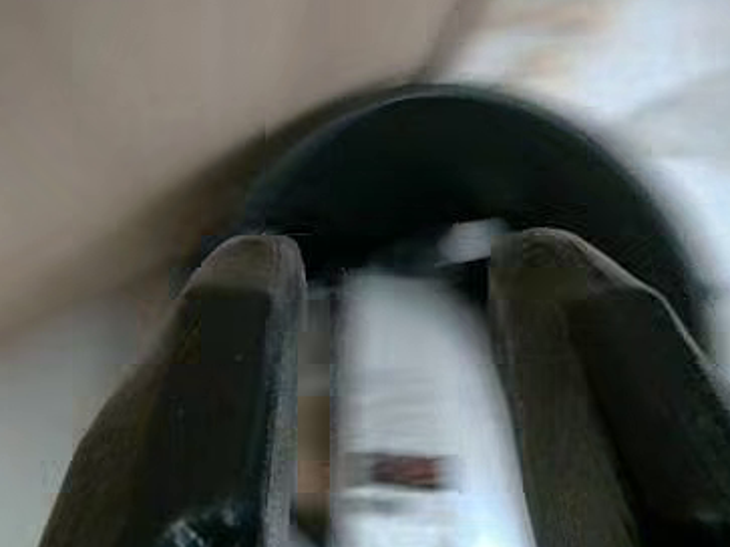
(1) I need the actual distance from the spot at pixel (602, 288) to the spot at pixel (240, 344), not the on-screen one. Roughly is fine.
Solution: 34 mm
(2) I need the actual distance from the spot at pixel (316, 121) to the spot at pixel (618, 300), not the on-screen one. Roughly is fine.
Solution: 429 mm
(3) I need the actual distance from the spot at pixel (153, 81) to the spot at pixel (131, 202), not the on-screen one. Roughly is fine.
Solution: 141 mm
(4) Need depth of the spot at pixel (131, 202) from the camera. Roughly is fine.
Solution: 462 mm
(5) Along the viewing direction, how far away is the spot at pixel (153, 81)? Roughly is fine.
Solution: 335 mm
(6) Would you say the spot at pixel (316, 121) or the spot at pixel (618, 300) is farther from the camera?
Solution: the spot at pixel (316, 121)
